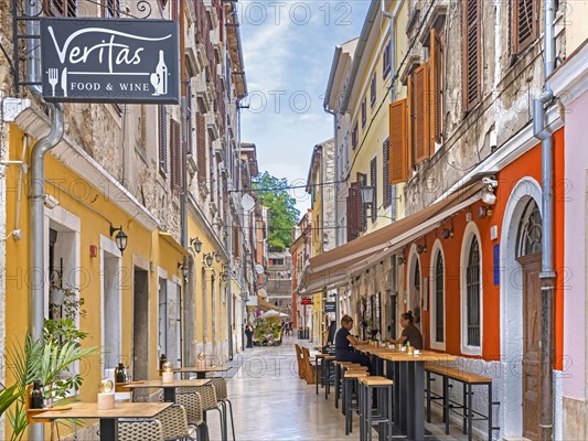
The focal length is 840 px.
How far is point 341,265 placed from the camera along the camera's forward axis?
44.5 ft

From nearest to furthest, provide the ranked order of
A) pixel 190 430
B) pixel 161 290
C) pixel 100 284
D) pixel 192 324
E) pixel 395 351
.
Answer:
1. pixel 190 430
2. pixel 100 284
3. pixel 395 351
4. pixel 161 290
5. pixel 192 324

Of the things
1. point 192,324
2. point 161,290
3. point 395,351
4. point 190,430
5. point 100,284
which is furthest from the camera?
point 192,324

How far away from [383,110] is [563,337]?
1297cm

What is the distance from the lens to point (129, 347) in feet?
38.9

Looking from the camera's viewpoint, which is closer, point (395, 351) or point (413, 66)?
point (395, 351)

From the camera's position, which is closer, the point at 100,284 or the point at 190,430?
the point at 190,430

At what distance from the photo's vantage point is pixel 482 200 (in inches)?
426

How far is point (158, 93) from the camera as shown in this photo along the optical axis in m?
6.81

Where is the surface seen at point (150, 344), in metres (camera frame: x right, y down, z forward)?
(-2.29, 1.98, 13.50)

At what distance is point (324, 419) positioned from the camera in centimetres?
1322

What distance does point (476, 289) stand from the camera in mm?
11886

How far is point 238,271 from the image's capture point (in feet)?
135

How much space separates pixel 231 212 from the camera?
34.8 m

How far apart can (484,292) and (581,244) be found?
3690 millimetres

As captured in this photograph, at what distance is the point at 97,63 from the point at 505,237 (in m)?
5.57

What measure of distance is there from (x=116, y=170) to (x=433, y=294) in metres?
6.49

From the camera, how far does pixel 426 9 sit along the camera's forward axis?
1496 cm

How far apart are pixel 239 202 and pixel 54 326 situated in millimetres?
34198

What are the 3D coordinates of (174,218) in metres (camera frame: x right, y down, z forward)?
(-2.34, -0.03, 16.56)

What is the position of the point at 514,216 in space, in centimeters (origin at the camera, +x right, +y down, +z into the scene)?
(260, -5, 989)

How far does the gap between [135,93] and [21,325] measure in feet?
6.64

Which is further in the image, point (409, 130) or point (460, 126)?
point (409, 130)
